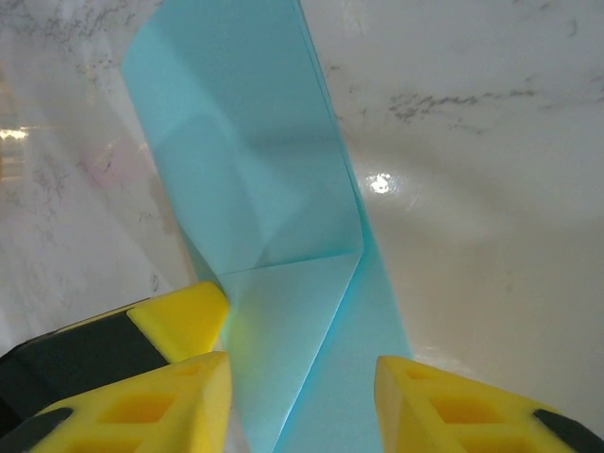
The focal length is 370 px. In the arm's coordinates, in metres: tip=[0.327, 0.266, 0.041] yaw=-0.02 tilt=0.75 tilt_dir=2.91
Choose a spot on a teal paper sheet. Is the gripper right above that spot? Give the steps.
Teal paper sheet: at (223, 75)
Spot straight below the gripper: (366, 328)
Gap right in the image ≈ -0.060 m
Gap up in the image ≈ 0.075 m
Image right, in the arm's axes = (cos(yaw), sin(yaw)) = (cos(-0.02), sin(-0.02)) = (1.000, -0.020)
Image up, in the arm's axes = (-sin(yaw), cos(yaw)) = (0.020, 1.000)
Move = gap right * image right + gap up * image up = -0.060 * (1.000, -0.020) + 0.075 * (0.020, 1.000) = (-0.058, 0.076) m
Target = tip + move = (0.327, 0.266) + (-0.058, 0.076) = (0.269, 0.342) m
Length of the move = sqrt((-0.058)^2 + 0.076^2) = 0.096 m
Lined up (within 0.02 m)? 0.096 >= 0.02, so no
